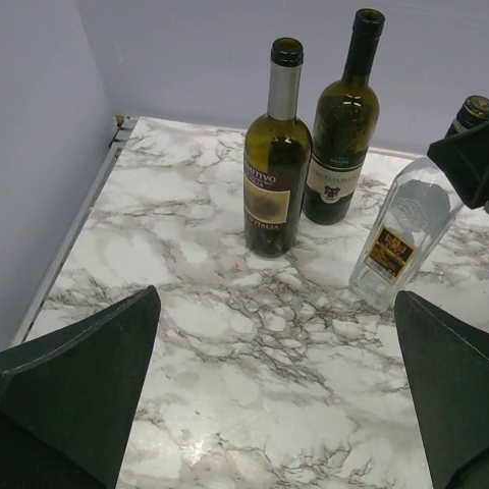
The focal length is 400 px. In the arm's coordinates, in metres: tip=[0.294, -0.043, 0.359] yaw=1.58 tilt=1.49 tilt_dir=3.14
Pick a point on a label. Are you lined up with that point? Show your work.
Label: at (389, 255)
Going straight down, the gripper lands at: (250, 450)
Error right in the picture ≈ 0.139 m
Error up in the picture ≈ 0.179 m
Picture right, in the arm's axes = (cos(yaw), sin(yaw)) = (cos(1.58), sin(1.58)) = (-0.009, 1.000)
Picture up, in the arm's axes = (-sin(yaw), cos(yaw)) = (-1.000, -0.009)
Move = error right × picture right + error up × picture up = 0.139 × (-0.009, 1.000) + 0.179 × (-1.000, -0.009) = (-0.180, 0.137) m
New position = tip + move = (0.294, -0.043) + (-0.180, 0.137) = (0.114, 0.094) m
Distance to move = √((-0.180)² + 0.137²) = 0.226 m
Lined up (within 0.02 m)? 0.226 ≥ 0.02, so no
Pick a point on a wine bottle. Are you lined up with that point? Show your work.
Wine bottle: at (348, 106)
Going straight down, the gripper lands at: (250, 450)
Error right in the picture ≈ 0.085 m
Error up in the picture ≈ 0.316 m
Picture right, in the arm's axes = (cos(yaw), sin(yaw)) = (cos(1.58), sin(1.58)) = (-0.009, 1.000)
Picture up, in the arm's axes = (-sin(yaw), cos(yaw)) = (-1.000, -0.009)
Move = error right × picture right + error up × picture up = 0.085 × (-0.009, 1.000) + 0.316 × (-1.000, -0.009) = (-0.317, 0.082) m
New position = tip + move = (0.294, -0.043) + (-0.317, 0.082) = (-0.023, 0.039) m
Distance to move = √((-0.317)² + 0.082²) = 0.327 m
Lined up (within 0.02 m)? 0.327 ≥ 0.02, so no
